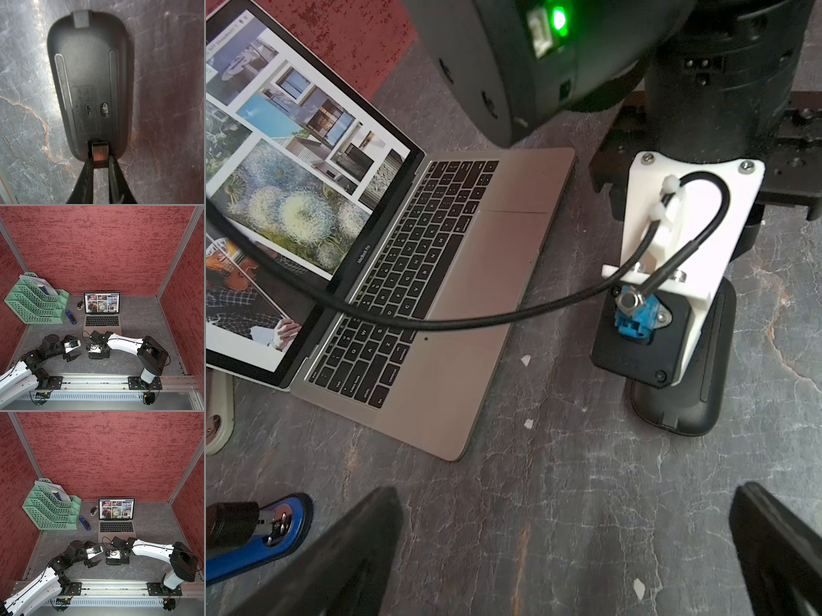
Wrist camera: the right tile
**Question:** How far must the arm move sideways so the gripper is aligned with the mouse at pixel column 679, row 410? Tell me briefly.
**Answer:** Estimate: 6.7 centimeters to the right.

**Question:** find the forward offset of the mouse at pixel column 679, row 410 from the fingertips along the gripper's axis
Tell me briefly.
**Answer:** Around 9.4 centimeters to go.

